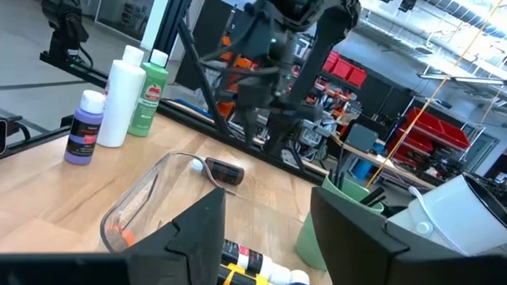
(1) Measuring x from the photo's centre, increasing to the right, is the green bottle seen at (x=154, y=70)'s horizontal error positive or negative?
Solution: Negative.
(2) When laying out callouts, which side of the small purple bottle seen at (x=86, y=120), left or right, is farther from the gripper?
Solution: Left.
(3) Rotate this image 180 degrees: would the small purple bottle seen at (x=86, y=120) then appear higher than the green bottle seen at (x=154, y=70)?
Solution: Yes.
